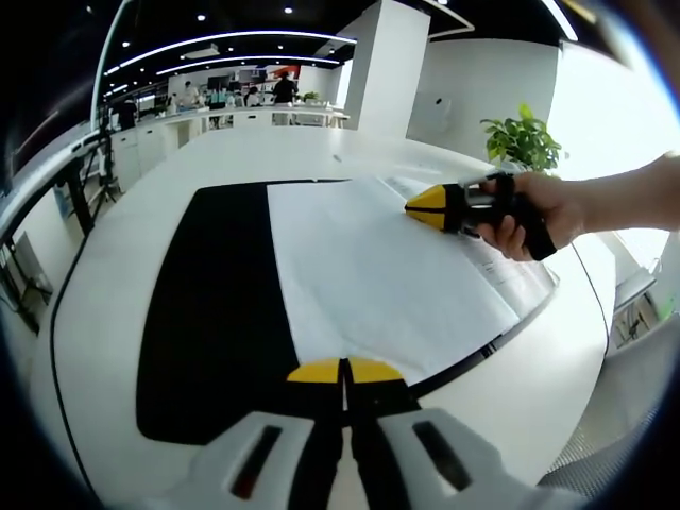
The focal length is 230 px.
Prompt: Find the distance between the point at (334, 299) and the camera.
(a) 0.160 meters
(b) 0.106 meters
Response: a

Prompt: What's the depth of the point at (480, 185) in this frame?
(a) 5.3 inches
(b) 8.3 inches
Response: b

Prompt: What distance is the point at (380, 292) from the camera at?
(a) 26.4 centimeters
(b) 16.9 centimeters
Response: b

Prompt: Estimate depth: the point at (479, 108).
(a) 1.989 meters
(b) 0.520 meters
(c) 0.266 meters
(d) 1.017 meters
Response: a

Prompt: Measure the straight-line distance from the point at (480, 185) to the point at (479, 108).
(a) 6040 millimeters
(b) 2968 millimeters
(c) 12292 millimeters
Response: b

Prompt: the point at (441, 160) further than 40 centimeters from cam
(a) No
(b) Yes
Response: b

